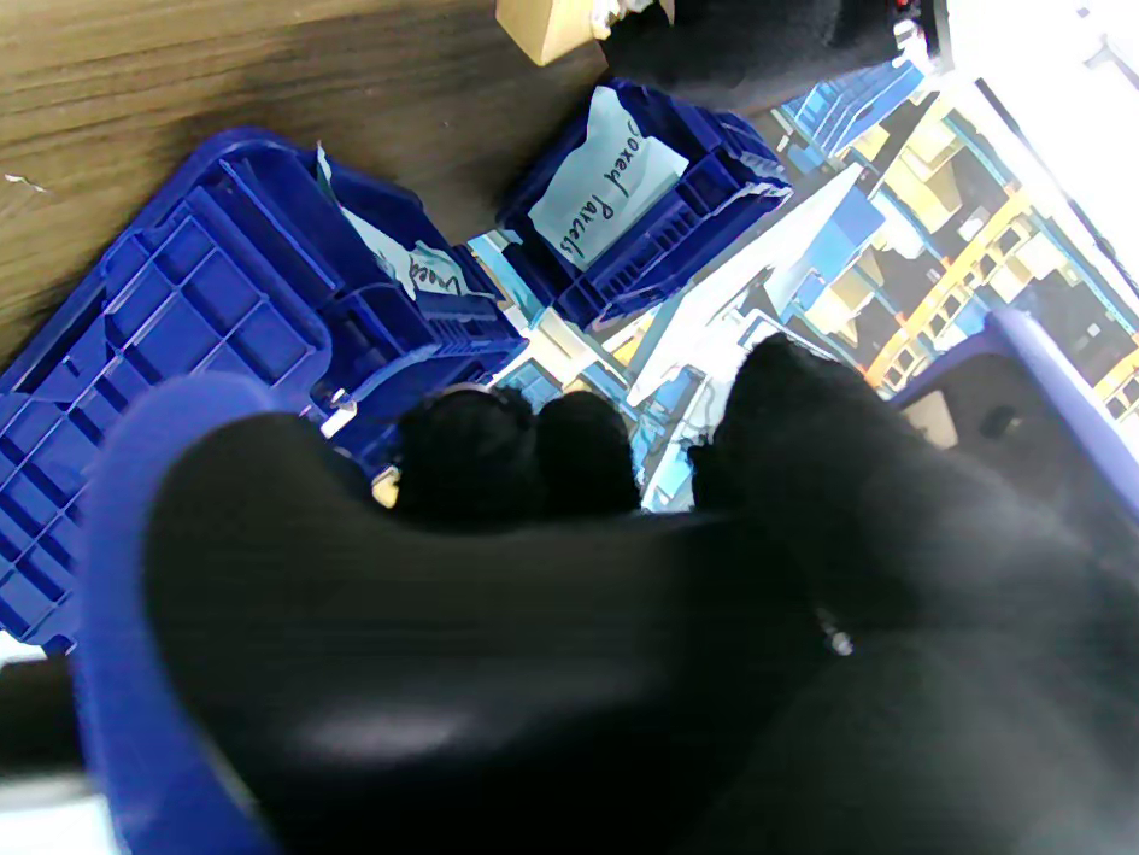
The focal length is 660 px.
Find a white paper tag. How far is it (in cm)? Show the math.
Position in the image: (621, 170)
Edges: (542, 235), (640, 131)
Size in pixels = sqrt((640 - 542)^2 + (235 - 131)^2) = 143 px
Real size ≈ 12.1 cm
Distance from the camera = focal length * real size / size in pixels = 660 * 12.1 / 143 = 55.8 cm
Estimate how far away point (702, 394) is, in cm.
79.4
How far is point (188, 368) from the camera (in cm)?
28.7
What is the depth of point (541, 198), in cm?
58.6
